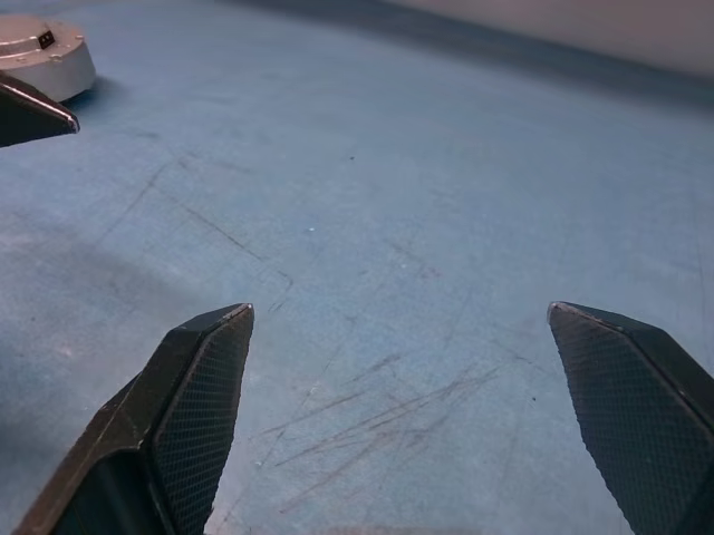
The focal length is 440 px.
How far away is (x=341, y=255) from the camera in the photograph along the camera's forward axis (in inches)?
8.84

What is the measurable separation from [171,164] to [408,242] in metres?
0.157

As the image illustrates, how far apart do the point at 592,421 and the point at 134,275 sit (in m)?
0.196

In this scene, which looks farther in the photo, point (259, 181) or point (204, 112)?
point (204, 112)

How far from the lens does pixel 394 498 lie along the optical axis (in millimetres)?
144

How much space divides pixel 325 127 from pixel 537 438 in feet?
0.800

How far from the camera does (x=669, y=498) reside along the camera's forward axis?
0.213 feet

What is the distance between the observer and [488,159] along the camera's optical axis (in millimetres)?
300

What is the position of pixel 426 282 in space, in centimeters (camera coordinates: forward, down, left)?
(21.5, 0.6, -3.7)

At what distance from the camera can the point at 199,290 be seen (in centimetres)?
20.3

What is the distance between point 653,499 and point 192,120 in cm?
32.6

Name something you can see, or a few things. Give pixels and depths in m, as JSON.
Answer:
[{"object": "housing", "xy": [39, 55], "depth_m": 0.288}]

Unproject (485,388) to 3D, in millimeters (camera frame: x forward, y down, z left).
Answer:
(176, 48, -54)

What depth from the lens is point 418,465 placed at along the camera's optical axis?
0.153 metres

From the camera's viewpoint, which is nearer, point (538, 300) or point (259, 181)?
point (538, 300)

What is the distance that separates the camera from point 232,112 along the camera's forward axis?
1.064 ft

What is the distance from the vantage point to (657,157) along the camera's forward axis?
315mm
